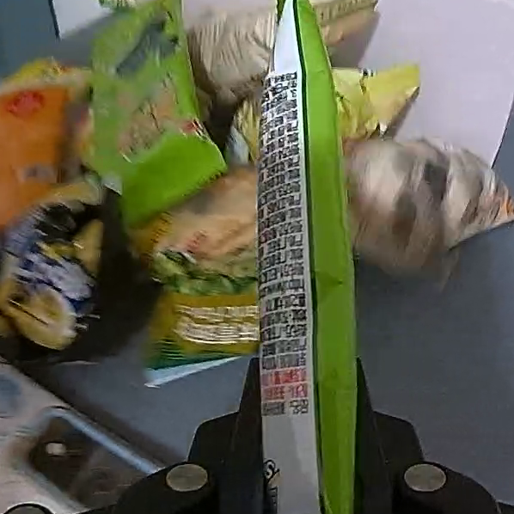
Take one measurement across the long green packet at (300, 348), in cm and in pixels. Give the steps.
Real size ≈ 1.5 cm
Edges: (261, 349), (356, 347)
Size in pixels = √((356 − 261)² + (349 − 347)²) = 95 px
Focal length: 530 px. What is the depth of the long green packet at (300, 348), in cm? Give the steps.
Depth = focal length × real size / size in pixels = 530 × 1.5 / 95 = 8.4 cm
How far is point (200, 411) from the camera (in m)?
0.205
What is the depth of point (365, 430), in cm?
8.5
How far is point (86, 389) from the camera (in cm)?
20.6
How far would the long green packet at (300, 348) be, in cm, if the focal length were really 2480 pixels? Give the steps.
Depth = focal length × real size / size in pixels = 2480 × 1.5 / 95 = 39.2 cm
